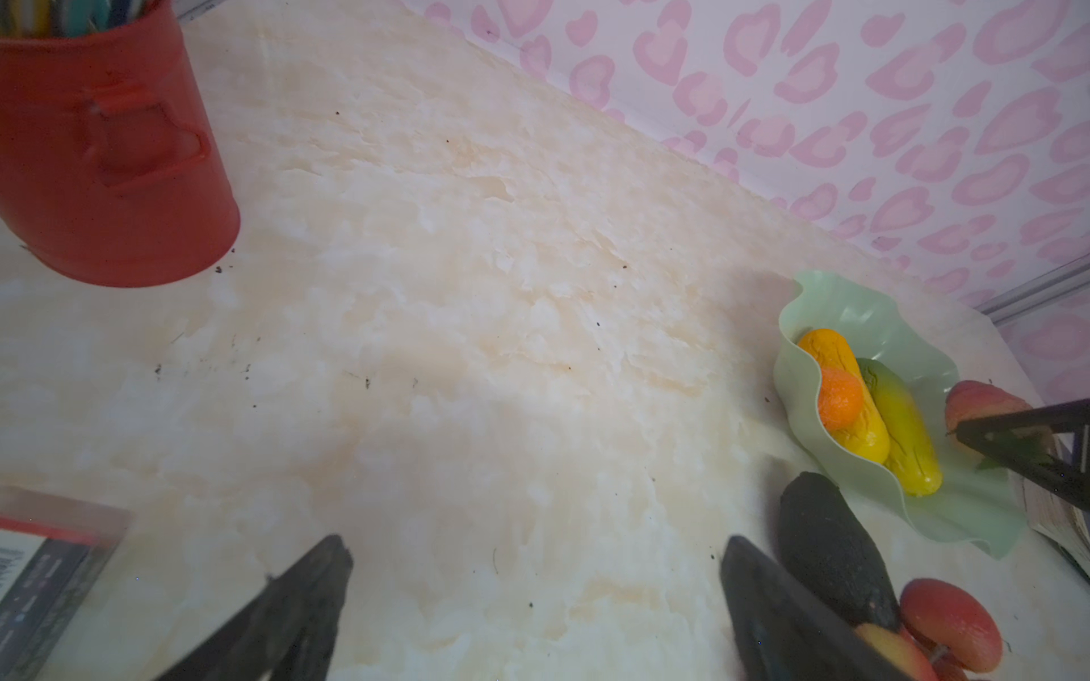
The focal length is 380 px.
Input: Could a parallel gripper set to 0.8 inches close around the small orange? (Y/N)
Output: N.
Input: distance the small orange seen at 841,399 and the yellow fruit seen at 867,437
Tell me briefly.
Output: Somewhere around 1.5 inches.
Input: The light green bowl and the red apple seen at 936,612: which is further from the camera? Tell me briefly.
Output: That would be the light green bowl.
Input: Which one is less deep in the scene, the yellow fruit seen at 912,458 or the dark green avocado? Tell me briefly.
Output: The dark green avocado is the nearer one.
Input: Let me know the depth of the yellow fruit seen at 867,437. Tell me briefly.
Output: The yellow fruit seen at 867,437 sits about 11.7 inches away.
